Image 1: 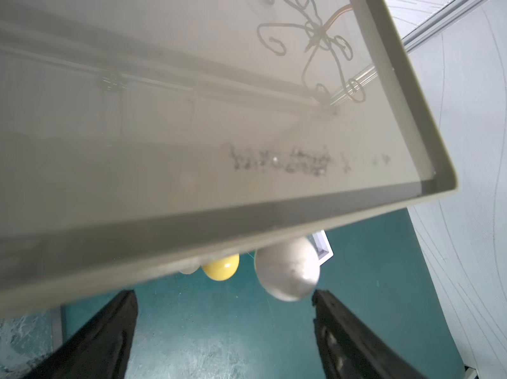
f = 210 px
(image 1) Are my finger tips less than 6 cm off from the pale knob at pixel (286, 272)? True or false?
True
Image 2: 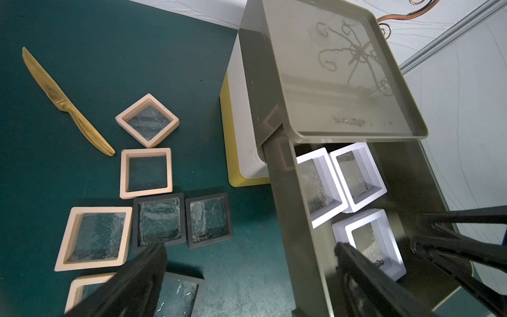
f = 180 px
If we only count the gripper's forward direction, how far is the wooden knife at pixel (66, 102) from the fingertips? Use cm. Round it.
22 cm
